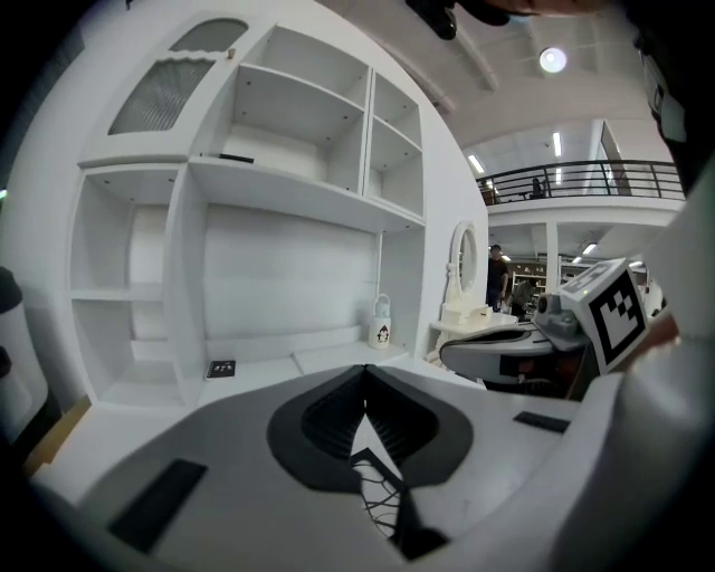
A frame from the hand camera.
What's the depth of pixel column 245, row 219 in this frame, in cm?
46.2
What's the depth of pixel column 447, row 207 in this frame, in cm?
113.8
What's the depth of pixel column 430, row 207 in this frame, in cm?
99.3
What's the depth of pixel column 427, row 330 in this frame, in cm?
110.5
